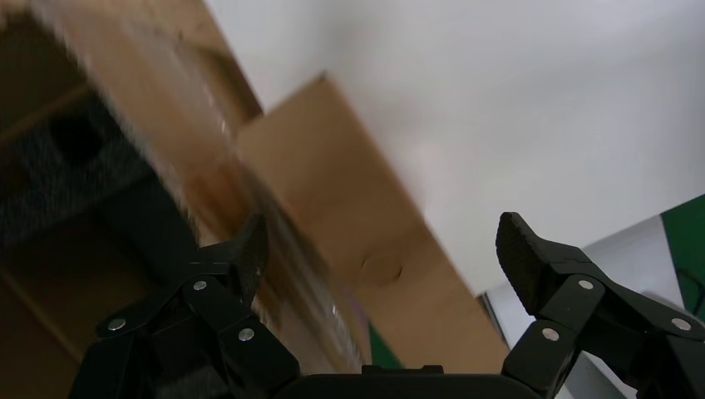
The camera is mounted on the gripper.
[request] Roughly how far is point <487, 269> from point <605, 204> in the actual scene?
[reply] 0.152m
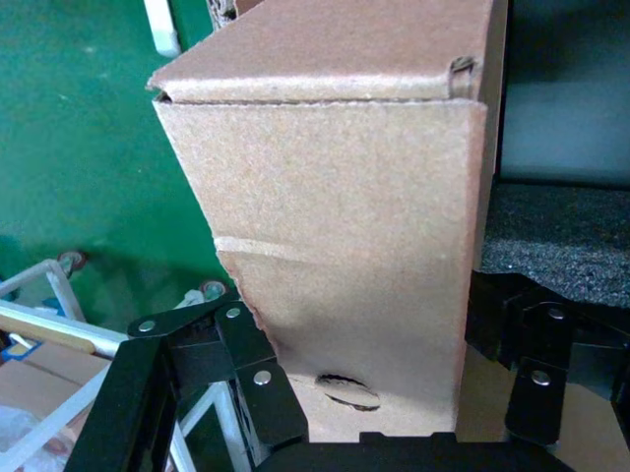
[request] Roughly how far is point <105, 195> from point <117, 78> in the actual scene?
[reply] 0.481m
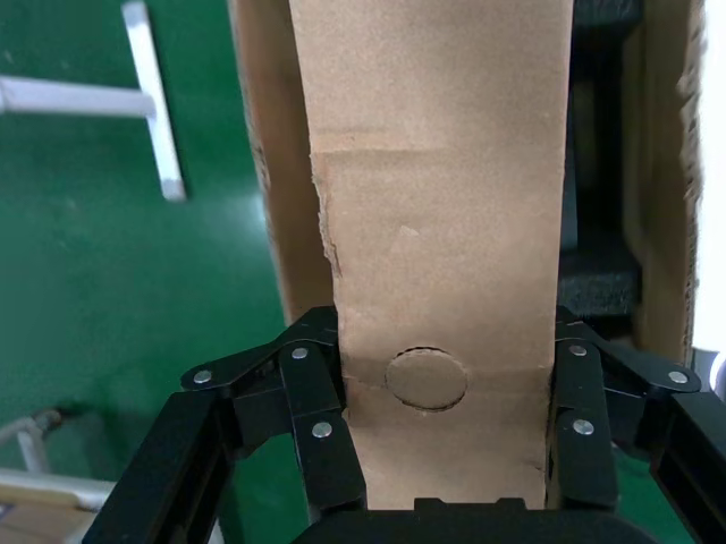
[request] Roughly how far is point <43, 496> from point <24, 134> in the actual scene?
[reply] 1.037m
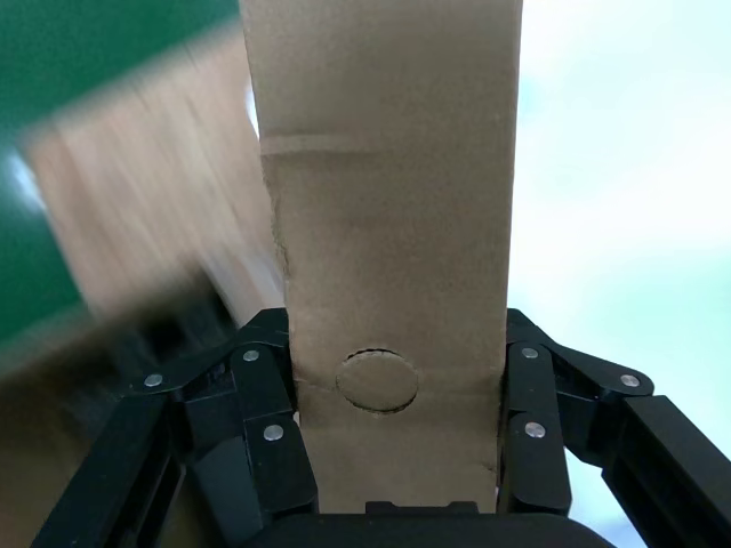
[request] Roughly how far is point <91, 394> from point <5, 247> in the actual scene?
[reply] 0.176m
